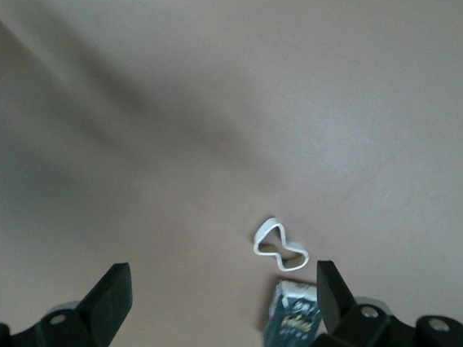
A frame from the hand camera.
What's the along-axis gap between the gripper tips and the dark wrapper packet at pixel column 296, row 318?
approximately 14.4 cm
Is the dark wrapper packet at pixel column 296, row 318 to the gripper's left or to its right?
right
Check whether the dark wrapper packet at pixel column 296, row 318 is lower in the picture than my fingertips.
yes
